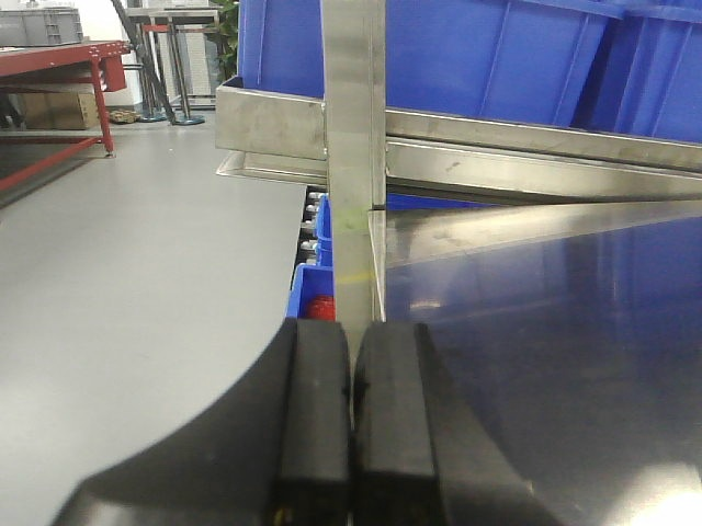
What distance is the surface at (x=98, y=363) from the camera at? I'd say 153.6 centimetres.
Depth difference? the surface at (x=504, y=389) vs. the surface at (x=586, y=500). It's 7.0 centimetres farther away.
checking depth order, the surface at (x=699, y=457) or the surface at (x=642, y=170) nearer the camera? The surface at (x=699, y=457), it seems.
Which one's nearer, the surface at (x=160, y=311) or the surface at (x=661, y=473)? The surface at (x=661, y=473) is nearer.
